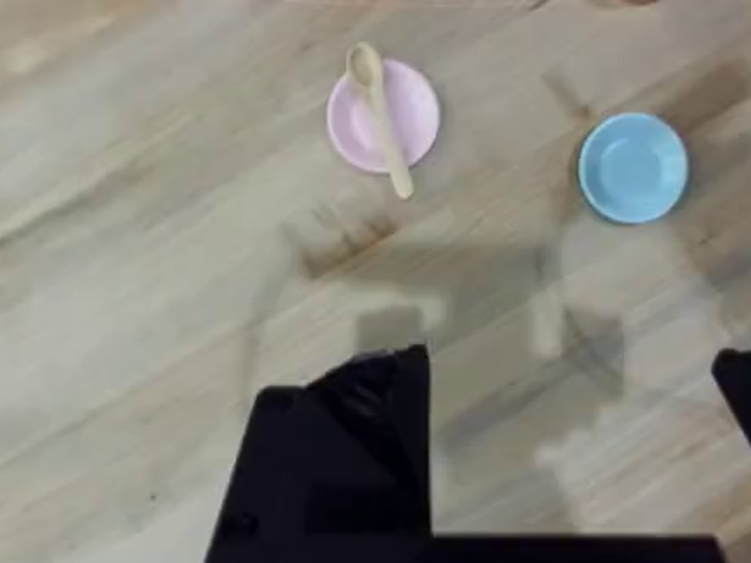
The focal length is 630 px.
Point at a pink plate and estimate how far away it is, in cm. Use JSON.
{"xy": [410, 95], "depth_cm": 44.8}
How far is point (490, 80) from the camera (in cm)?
45.8
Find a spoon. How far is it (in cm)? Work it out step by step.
Position in the image: (364, 59)
Edges: (358, 43), (396, 193)
Size in the image = sqrt((396 - 358)^2 + (193 - 43)^2) = 155 px
Real size: about 10.7 cm
Depth = focal length * real size / size in the image = 630 * 10.7 / 155 = 43.5 cm
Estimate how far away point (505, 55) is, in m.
0.458
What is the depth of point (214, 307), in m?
0.453
